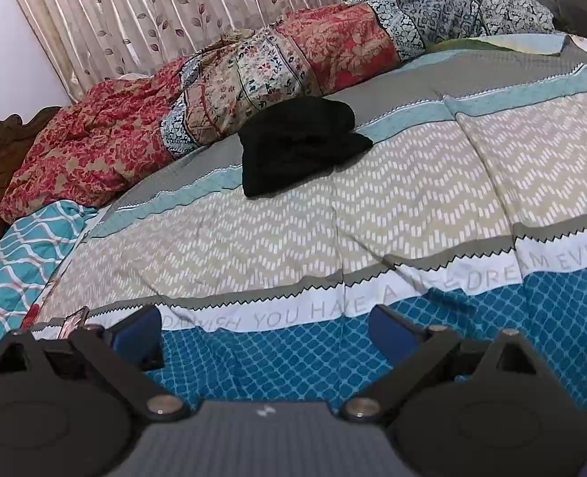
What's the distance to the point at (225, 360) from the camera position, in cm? about 31.2 cm
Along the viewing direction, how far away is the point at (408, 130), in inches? about 19.7 in
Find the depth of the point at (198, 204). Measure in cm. about 61.7 cm
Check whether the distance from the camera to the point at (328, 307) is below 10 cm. no
